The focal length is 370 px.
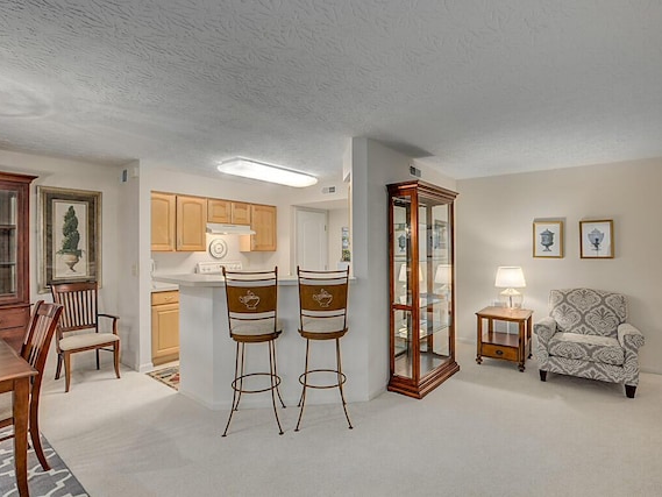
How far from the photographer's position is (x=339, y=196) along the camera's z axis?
5.31m

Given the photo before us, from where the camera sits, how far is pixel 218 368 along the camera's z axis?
10.5 feet

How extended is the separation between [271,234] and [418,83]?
4114mm

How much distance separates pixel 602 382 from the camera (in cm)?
365

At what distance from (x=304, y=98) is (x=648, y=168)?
4.02m

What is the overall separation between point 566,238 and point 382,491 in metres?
3.83

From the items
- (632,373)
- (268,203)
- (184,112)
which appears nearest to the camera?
(184,112)

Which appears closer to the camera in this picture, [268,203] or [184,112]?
[184,112]

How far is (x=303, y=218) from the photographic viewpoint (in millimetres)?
6086

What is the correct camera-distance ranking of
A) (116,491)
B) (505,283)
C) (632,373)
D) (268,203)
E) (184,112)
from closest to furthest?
(116,491), (184,112), (632,373), (505,283), (268,203)

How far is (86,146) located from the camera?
11.8 feet

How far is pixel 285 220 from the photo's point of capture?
5.99 metres

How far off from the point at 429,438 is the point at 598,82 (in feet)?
8.53

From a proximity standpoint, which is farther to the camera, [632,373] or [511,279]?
[511,279]

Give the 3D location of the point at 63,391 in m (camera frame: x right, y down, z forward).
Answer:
(-2.58, 1.38, 3.62)

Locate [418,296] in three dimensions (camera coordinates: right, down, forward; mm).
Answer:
(833, 455, 3458)

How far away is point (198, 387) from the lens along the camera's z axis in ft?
11.0

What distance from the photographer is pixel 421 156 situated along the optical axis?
3988mm

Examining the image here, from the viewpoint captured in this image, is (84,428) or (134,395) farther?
(134,395)

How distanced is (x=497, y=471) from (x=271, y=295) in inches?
74.4

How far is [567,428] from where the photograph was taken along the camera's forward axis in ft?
8.97

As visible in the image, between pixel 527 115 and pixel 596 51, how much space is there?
0.92 metres

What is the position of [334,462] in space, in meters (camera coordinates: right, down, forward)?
(0.02, 1.39, 2.37)
